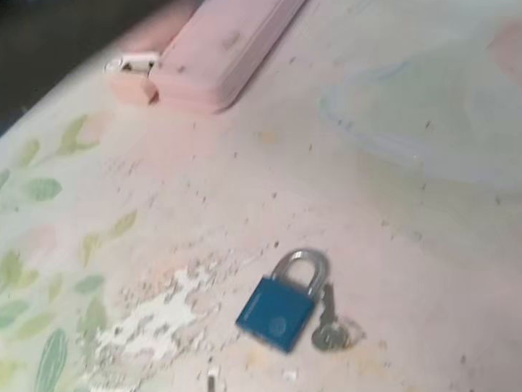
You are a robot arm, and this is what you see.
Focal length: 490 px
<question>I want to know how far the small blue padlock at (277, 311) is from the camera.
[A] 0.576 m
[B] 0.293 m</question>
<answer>[B] 0.293 m</answer>
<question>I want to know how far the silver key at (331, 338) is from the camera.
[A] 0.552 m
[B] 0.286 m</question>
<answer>[B] 0.286 m</answer>
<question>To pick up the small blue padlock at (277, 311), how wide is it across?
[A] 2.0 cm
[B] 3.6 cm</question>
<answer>[B] 3.6 cm</answer>
